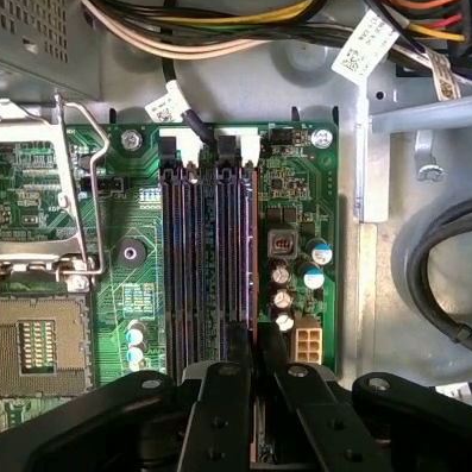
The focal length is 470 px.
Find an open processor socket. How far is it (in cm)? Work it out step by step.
Pixel: (36, 347)
Endpoints: (36, 299), (37, 395)
Size in pixels = √((37 - 36)² + (395 - 299)²) = 96 px
True size ≈ 4.0 cm
Distance from the camera = focal length × true size / size in pixels = 470 × 4.0 / 96 = 19.6 cm
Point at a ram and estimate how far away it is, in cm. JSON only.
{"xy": [255, 246], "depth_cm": 16.3}
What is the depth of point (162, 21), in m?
0.17
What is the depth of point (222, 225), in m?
0.16
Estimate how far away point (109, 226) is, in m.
0.18
